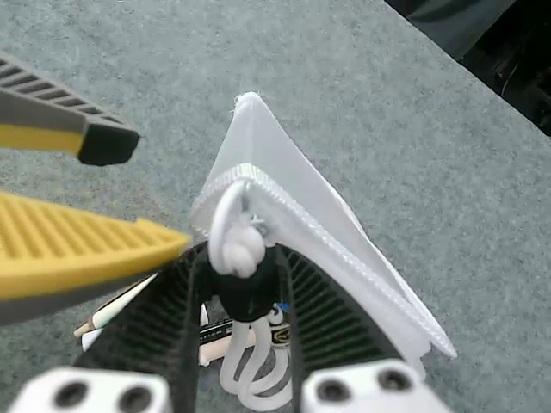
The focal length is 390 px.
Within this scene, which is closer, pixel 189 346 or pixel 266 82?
pixel 189 346

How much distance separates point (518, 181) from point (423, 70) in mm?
151

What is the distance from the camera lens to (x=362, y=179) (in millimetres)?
353

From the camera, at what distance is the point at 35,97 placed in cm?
10.6

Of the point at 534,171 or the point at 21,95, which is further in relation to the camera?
the point at 534,171

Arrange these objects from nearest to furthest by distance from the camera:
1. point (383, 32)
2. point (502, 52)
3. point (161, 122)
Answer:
1. point (161, 122)
2. point (383, 32)
3. point (502, 52)

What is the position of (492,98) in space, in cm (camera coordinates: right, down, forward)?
(24.3, -11.3, 42.7)

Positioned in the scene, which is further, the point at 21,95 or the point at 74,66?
the point at 74,66

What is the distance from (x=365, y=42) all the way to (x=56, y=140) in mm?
381

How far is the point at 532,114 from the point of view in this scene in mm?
1355

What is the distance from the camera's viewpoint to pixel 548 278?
1.146 feet

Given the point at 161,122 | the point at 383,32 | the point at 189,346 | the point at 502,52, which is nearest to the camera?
the point at 189,346

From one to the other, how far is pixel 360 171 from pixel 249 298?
0.849ft

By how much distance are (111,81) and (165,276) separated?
0.939 feet

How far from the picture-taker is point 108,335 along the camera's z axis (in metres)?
0.09

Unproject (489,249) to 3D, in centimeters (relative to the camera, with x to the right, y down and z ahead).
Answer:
(19.6, 4.2, 35.0)

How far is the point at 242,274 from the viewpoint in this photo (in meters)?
0.12

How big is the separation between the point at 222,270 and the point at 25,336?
8.32 inches

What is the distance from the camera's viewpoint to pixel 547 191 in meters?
0.39

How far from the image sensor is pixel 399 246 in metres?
0.33

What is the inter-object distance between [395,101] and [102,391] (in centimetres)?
38.7

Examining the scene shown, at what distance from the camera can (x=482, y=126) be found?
408 mm

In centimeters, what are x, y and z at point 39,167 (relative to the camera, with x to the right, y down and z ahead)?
(-17.6, -2.6, 30.0)
